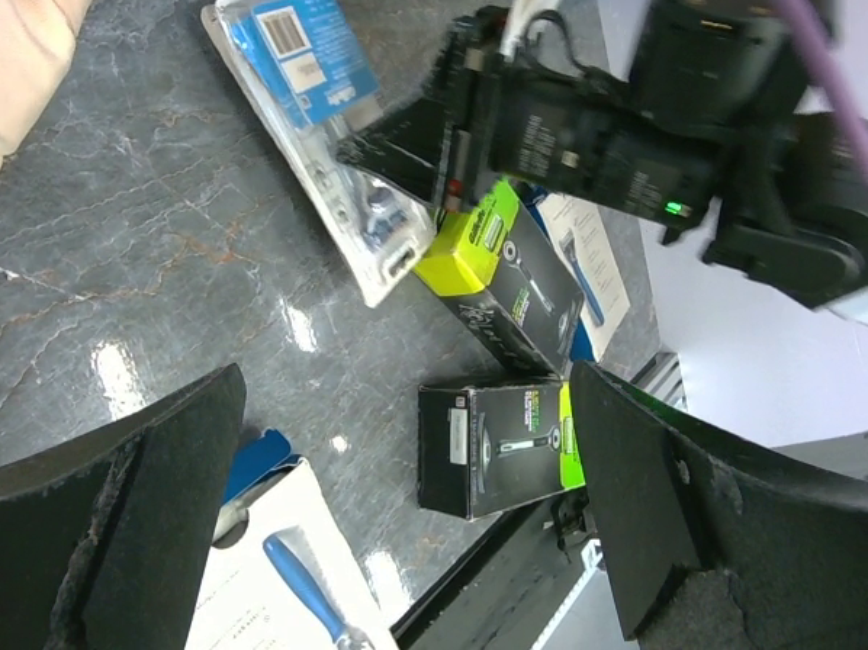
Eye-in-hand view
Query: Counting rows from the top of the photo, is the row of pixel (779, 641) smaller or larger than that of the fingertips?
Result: Larger
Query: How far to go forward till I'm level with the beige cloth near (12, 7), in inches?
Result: About 6.6 in
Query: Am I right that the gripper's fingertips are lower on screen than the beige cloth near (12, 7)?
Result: Yes
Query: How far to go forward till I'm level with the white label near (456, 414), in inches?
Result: About 5.0 in
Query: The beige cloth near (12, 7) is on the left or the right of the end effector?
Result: Left
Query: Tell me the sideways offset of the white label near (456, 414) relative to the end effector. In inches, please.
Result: Right by 1.4 in
